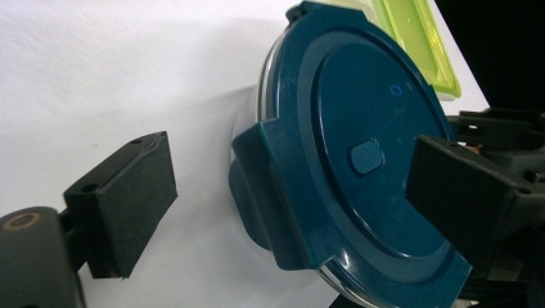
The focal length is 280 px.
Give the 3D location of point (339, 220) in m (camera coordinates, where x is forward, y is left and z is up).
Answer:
(0.099, -0.024, -0.023)

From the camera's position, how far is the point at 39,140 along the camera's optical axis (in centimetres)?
10.8

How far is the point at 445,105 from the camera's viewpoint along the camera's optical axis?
38.0cm

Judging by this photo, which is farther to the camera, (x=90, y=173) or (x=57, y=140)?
(x=57, y=140)

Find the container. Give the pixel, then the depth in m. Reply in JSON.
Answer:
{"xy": [359, 128], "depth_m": 0.119}

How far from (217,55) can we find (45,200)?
11.8cm

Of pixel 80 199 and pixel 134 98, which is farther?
pixel 134 98

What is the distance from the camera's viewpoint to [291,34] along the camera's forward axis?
0.365 feet

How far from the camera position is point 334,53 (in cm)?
12.4

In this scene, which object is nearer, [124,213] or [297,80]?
[124,213]

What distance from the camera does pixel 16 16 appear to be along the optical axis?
0.12 m

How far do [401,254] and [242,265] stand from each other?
78mm

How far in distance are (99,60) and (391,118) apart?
143 millimetres

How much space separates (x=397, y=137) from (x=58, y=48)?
161mm

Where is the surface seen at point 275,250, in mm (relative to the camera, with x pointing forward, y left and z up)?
(93, -1, -32)

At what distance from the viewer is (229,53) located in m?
0.18

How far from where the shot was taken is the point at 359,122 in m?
0.12

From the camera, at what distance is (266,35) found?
208 mm

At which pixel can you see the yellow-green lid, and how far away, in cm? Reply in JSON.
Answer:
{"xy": [417, 44], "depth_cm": 25.6}
